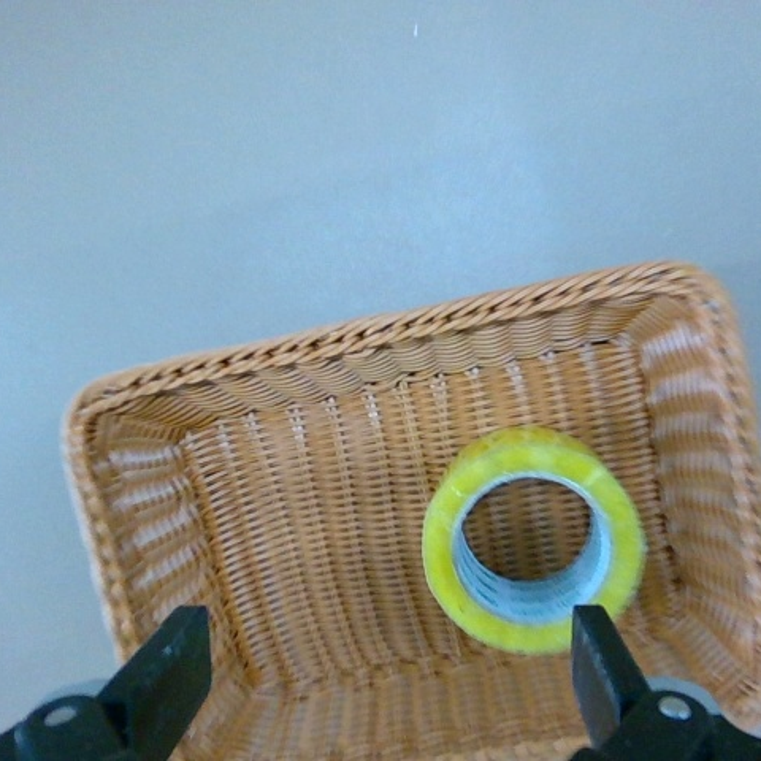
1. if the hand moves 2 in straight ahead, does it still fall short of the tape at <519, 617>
yep
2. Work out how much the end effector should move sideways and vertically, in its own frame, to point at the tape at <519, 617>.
right 52 mm / down 60 mm
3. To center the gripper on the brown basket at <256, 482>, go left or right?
left
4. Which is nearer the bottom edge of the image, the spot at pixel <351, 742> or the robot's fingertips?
the spot at pixel <351, 742>
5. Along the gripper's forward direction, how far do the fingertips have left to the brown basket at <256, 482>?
203 mm
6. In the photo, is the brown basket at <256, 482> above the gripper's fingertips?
yep
